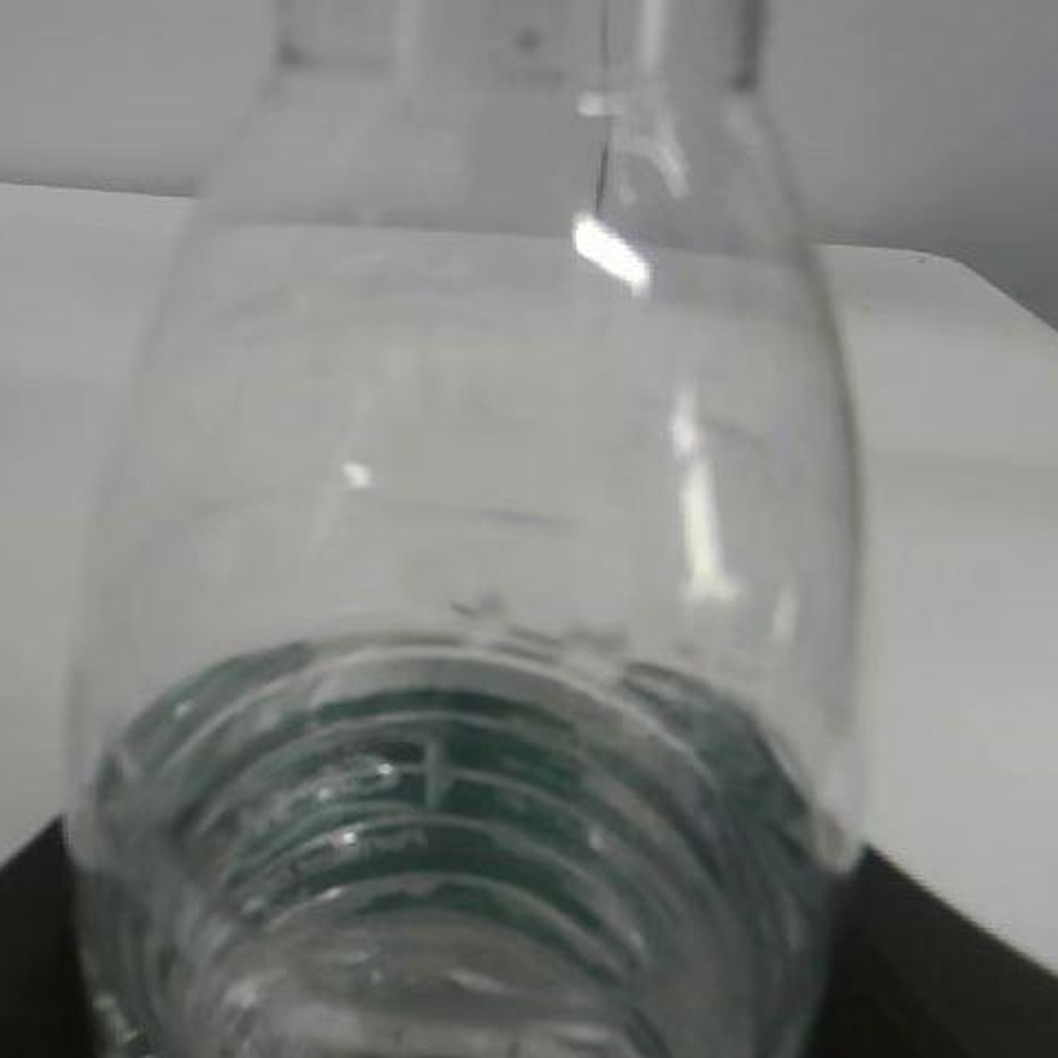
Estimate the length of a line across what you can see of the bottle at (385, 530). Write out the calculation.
Physical span ~ 22.8 cm
Endpoints: (96, 530), (855, 530)
Span in the image = 855 - 96 = 759 px
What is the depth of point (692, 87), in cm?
61.1
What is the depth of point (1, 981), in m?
0.074
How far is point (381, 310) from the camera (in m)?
0.450
